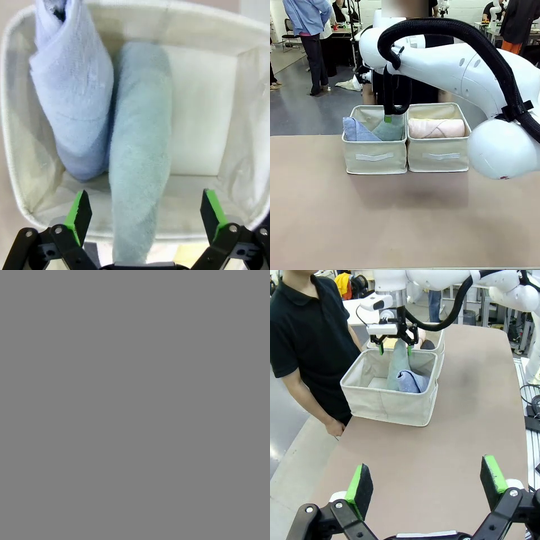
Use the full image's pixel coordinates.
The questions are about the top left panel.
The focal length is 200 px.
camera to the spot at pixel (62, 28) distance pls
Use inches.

Close to 3.7 inches.

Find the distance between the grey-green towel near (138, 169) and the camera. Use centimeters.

Its depth is about 16.5 centimeters.

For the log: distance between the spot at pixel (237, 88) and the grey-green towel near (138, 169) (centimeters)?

Looks like 20.7 centimeters.

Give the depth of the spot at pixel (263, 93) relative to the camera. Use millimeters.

Close to 207 millimeters.

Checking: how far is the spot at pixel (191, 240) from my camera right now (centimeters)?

The camera is 19.8 centimeters from the spot at pixel (191, 240).

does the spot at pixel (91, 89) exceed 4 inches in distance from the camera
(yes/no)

Yes

